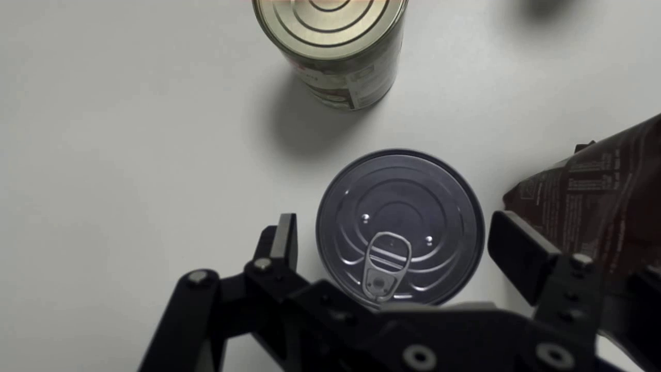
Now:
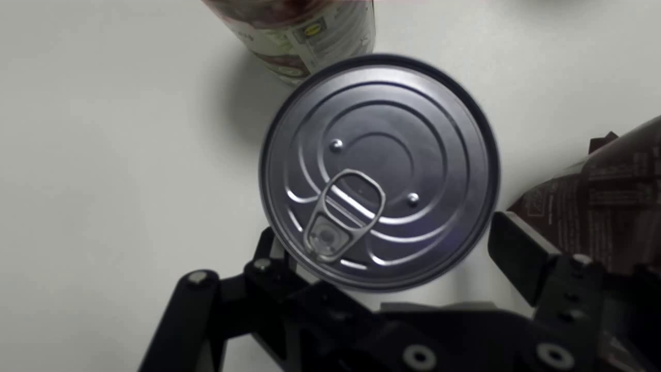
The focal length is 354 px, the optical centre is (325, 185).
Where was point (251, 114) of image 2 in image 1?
[296, 130]
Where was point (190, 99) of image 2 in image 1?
[243, 119]
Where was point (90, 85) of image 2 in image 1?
[155, 110]
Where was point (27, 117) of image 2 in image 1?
[100, 139]
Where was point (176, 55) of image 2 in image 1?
[229, 83]
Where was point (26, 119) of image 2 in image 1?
[99, 140]
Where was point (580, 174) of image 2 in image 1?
[563, 168]
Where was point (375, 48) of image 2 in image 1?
[398, 77]
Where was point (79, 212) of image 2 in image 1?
[151, 217]
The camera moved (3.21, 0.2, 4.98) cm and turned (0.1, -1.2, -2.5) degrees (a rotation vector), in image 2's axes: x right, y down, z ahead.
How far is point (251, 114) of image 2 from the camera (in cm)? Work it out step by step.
Match in image 1: (296, 130)
Lens distortion: small
Without the rotation = (296, 130) rotated by (-0.1, 1.2, 2.5) degrees = (306, 130)
Parallax in x = 306 - 251 = 55 px
Pixels from centre = 306 - 325 = -19 px
Depth = (focal length * move right - pixels from centre * move ahead) / parallax = (354 * 3.21 - (-19) * 4.98) / 55 = (1136.34 - (-94.62)) / 55 = 1230.96 / 55 = 22.4 cm
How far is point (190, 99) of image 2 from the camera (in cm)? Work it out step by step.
Match in image 1: (243, 119)
Lens distortion: small
Without the rotation = (243, 119) rotated by (-0.1, 1.2, 2.5) degrees = (254, 117)
Parallax in x = 254 - 190 = 64 px
Pixels from centre = 254 - 325 = -71 px
Depth = (focal length * move right - pixels from centre * move ahead) / parallax = (354 * 3.21 - (-71) * 4.98) / 64 = (1136.34 - (-353.58)) / 64 = 1489.92 / 64 = 23.3 cm
